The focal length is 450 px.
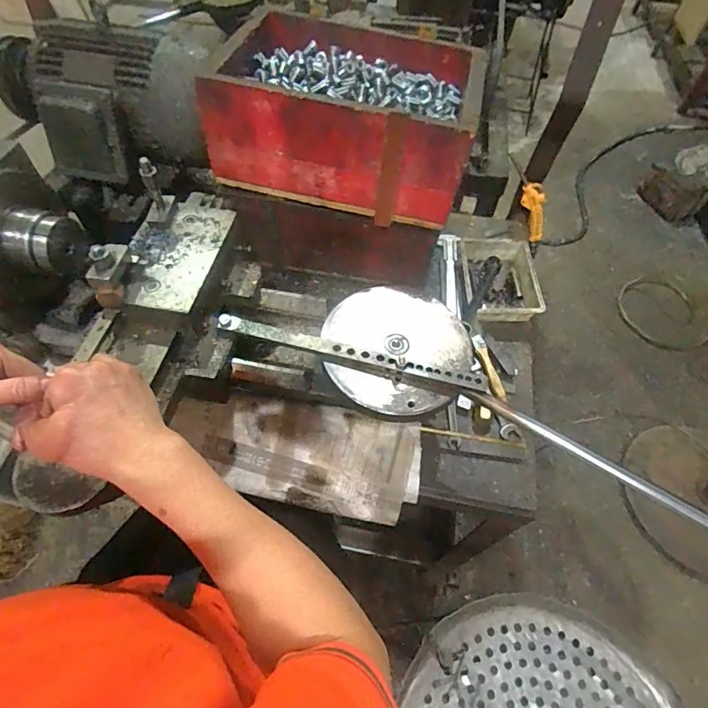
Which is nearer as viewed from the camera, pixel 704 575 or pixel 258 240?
pixel 258 240

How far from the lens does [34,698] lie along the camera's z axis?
0.196 m

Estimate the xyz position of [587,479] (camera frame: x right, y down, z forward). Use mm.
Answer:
(707, 381, 1351)

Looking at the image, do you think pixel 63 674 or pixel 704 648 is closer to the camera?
pixel 63 674

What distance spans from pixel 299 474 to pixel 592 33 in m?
0.776

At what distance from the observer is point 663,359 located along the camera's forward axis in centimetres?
165.9

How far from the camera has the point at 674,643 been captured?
1.147m

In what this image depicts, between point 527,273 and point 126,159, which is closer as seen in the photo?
point 126,159

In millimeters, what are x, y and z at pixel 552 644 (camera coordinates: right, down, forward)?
(269, 396, 607)

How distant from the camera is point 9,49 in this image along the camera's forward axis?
72.6 centimetres

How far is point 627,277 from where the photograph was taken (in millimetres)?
1893

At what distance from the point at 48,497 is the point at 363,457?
0.356 m

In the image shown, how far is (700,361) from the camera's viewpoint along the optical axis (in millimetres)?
1642

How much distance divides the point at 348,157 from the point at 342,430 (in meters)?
0.371

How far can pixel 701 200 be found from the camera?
200.3cm

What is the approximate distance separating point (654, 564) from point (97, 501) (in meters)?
1.439

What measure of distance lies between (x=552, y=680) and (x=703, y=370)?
148.1 cm

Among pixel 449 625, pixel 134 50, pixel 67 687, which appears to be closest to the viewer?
pixel 67 687

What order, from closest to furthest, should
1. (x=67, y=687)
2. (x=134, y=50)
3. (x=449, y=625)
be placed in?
(x=67, y=687) → (x=449, y=625) → (x=134, y=50)

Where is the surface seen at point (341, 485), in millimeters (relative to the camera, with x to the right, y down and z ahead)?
(-17, 179, 606)

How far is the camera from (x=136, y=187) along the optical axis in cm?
75.7

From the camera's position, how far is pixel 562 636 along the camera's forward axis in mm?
612

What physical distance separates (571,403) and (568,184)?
4.263 ft
